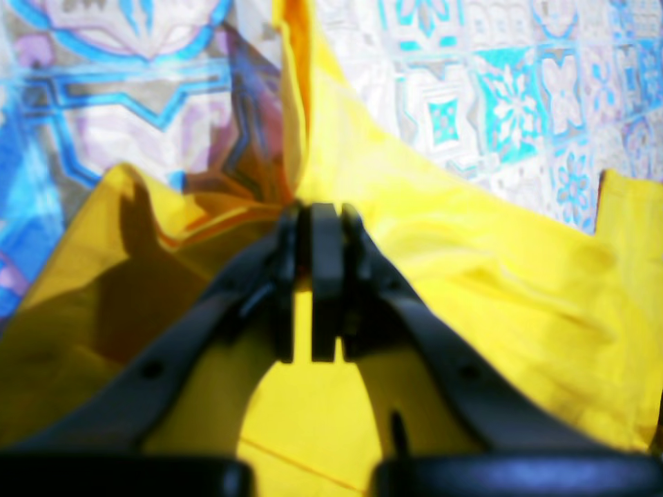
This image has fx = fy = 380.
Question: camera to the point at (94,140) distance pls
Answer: ~0.136 metres

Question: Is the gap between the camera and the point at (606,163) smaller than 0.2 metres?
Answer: no

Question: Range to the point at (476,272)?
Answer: ~0.249 metres

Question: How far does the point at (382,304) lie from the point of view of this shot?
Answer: ~0.082 metres

